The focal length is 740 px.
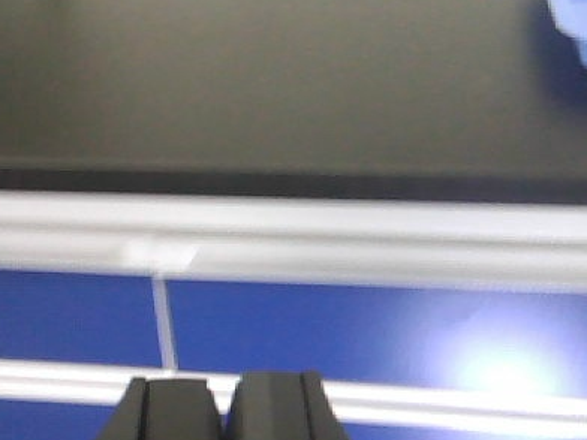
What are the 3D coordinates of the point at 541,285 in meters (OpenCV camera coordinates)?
(0.161, 0.043, 0.503)

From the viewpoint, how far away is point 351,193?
1.467ft

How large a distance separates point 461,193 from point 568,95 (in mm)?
127

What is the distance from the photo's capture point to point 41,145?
460 mm

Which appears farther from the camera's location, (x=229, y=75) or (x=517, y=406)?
(x=517, y=406)

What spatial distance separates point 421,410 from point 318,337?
0.109 metres

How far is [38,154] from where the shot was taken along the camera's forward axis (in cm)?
44.9

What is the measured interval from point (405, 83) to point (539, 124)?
3.80 inches

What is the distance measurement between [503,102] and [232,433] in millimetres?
437

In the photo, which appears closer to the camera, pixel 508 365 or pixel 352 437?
pixel 508 365

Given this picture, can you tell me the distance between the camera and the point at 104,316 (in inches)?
21.44

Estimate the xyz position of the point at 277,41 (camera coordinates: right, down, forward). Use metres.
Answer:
(-0.013, -0.142, 0.592)

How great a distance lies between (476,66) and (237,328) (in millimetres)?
255

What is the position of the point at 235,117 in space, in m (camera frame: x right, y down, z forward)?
(-0.038, -0.068, 0.488)

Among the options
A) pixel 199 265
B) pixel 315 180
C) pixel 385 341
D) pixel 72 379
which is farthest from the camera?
pixel 72 379

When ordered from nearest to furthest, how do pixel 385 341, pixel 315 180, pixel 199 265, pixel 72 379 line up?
pixel 315 180 < pixel 199 265 < pixel 385 341 < pixel 72 379

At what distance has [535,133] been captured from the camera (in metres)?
0.469

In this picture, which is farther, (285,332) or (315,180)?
(285,332)

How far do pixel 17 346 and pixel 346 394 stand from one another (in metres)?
0.261

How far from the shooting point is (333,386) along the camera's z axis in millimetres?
575

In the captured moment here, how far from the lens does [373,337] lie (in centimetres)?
54.2

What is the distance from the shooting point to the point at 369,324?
535 mm

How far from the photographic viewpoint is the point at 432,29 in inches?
23.99
